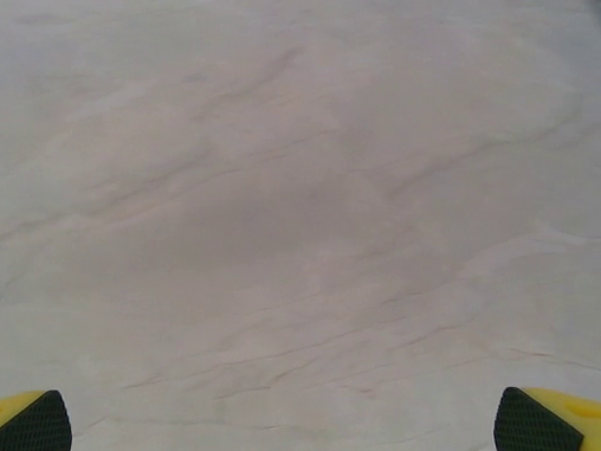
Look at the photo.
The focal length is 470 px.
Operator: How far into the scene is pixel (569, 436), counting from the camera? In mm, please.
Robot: The depth is 72 millimetres.
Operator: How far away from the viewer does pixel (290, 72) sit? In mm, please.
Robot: It's about 328 millimetres away.
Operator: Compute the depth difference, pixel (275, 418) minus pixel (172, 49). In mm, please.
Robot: Looks like -73 millimetres.
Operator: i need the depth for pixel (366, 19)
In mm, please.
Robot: The camera is 353 millimetres from pixel (366, 19).
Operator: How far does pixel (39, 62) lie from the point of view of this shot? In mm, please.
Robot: 306 millimetres, roughly.
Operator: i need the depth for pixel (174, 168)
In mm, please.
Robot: Depth: 292 millimetres.
